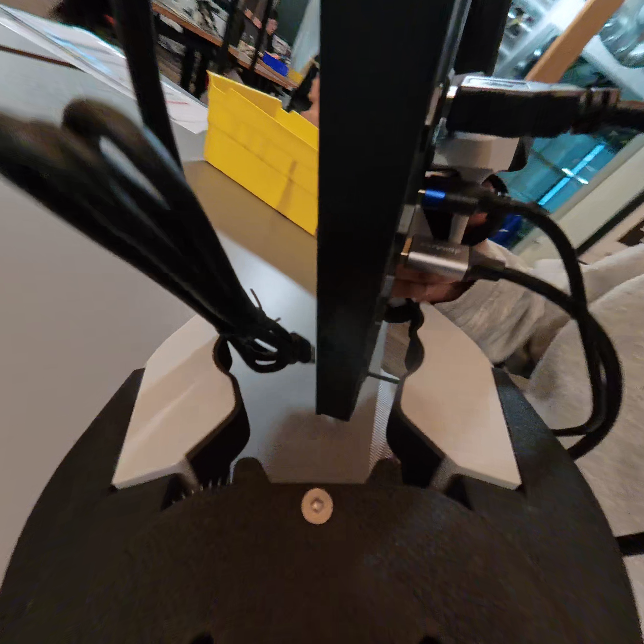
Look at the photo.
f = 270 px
[INFO] true distance the spot at [179, 481] to the spot at [130, 169]: 62 millimeters
[INFO] the spot at [179, 481] camera depth: 60 millimeters
[INFO] camera depth of the spot at [412, 252]: 95 millimeters
[INFO] the spot at [130, 169] observed depth: 44 millimeters
